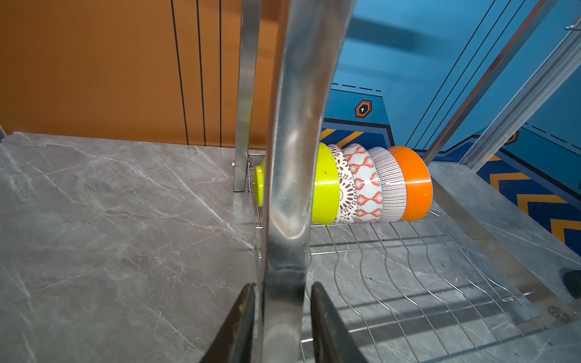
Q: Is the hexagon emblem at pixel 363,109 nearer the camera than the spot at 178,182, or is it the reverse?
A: The spot at 178,182.
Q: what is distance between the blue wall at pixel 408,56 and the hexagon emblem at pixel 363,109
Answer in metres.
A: 0.132 m.
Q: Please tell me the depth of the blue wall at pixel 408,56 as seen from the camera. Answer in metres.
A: 0.444 m.
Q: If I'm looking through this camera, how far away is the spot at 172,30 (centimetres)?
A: 33.9 cm.
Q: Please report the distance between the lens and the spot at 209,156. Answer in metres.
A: 0.426 m.
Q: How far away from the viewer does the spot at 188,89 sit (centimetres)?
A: 40.1 cm.
